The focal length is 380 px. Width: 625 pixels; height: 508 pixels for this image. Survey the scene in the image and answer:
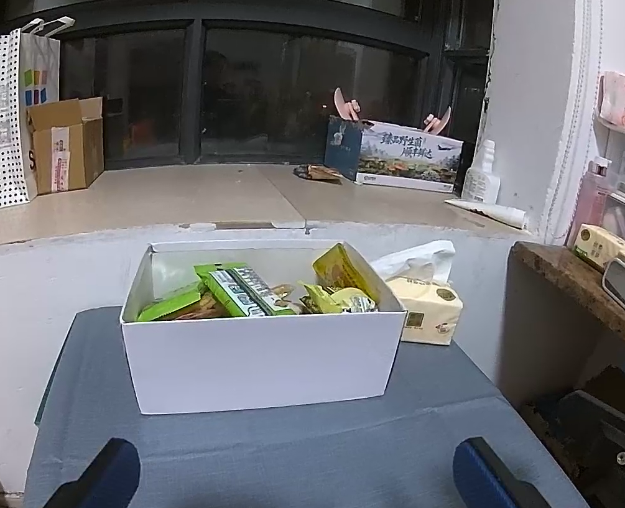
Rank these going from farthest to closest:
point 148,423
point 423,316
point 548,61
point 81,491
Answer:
point 548,61 > point 423,316 > point 148,423 > point 81,491

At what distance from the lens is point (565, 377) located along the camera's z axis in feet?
3.585

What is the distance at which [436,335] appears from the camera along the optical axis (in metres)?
0.532

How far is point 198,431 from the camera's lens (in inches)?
13.70

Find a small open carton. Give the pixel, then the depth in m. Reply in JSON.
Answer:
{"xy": [66, 144], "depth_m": 0.693}

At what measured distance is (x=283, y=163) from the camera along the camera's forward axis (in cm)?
108.8

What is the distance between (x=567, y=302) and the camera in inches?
35.71

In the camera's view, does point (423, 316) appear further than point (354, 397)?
Yes

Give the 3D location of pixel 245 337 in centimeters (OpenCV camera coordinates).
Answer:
(-6.2, 7.7, 34.6)

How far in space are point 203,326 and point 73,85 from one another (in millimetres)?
938

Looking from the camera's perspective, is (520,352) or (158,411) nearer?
(158,411)

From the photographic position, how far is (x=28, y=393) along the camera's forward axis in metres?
0.548

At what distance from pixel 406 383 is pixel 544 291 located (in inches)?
24.56

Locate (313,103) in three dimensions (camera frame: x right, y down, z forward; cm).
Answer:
(0.5, -44.8, 107.3)

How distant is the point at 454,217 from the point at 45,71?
102.6 centimetres

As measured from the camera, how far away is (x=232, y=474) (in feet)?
0.999

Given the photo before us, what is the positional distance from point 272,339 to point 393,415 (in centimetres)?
17.1

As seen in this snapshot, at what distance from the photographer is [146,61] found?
34.91 inches
